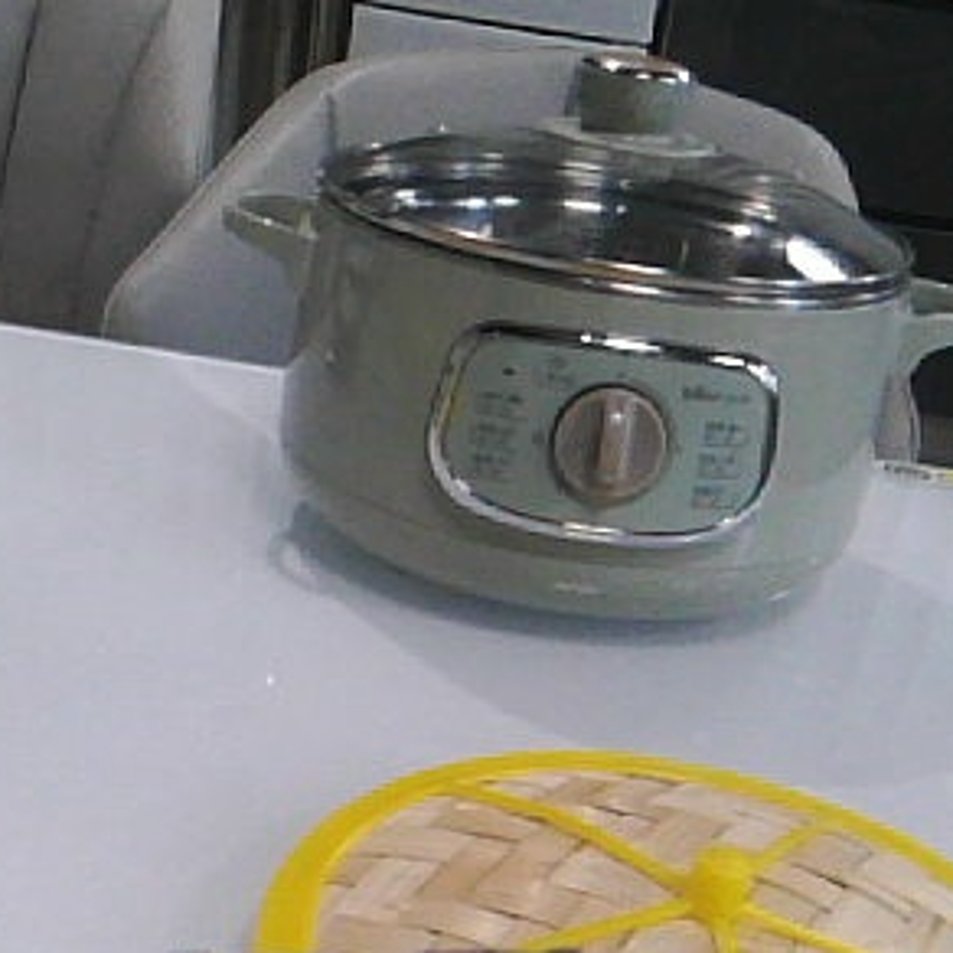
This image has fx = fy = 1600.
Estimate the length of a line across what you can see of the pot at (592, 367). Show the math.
True size ≈ 25.0 cm
Edges: (330, 164), (836, 550)
Apparent size = sqrt((836 - 330)^2 + (550 - 164)^2) = 636 px
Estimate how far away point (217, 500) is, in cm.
69.6
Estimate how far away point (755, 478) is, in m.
0.572
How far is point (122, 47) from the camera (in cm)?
145.1
